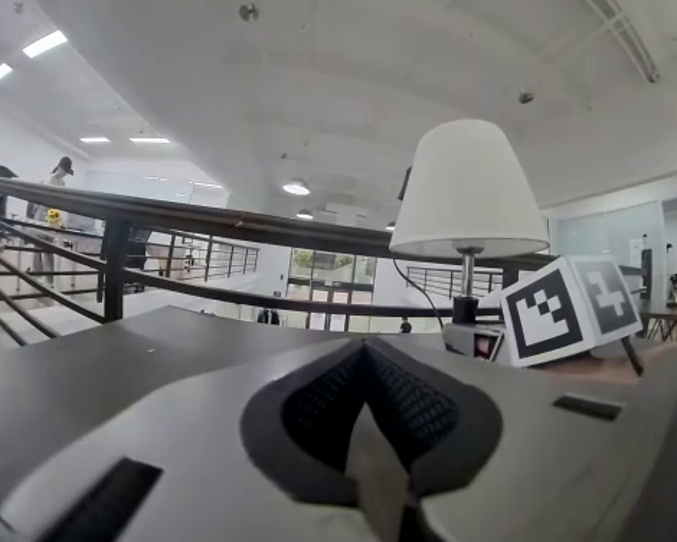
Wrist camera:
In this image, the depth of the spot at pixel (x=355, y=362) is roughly 102 millimeters.
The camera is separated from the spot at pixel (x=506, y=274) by 716 millimeters.
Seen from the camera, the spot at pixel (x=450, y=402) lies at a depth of 60 millimeters.
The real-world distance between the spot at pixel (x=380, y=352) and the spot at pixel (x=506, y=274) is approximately 879 millimeters.
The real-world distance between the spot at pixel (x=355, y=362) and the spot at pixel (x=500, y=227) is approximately 204 millimeters.
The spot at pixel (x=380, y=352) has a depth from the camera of 100 millimeters.
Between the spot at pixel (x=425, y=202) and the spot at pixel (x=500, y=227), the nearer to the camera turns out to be the spot at pixel (x=500, y=227).
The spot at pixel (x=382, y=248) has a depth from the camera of 591 millimeters.
